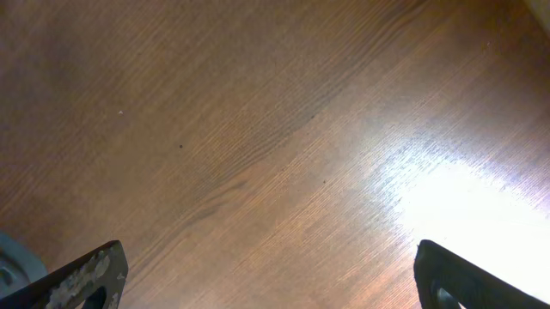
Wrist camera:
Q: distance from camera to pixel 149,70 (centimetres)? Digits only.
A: 31.0
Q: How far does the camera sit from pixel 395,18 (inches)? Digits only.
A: 12.2
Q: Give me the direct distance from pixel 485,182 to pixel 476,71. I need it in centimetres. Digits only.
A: 13.9
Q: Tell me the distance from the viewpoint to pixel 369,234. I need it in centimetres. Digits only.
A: 35.9
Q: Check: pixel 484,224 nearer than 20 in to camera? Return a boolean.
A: True
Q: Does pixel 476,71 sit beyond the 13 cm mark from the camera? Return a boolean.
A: True
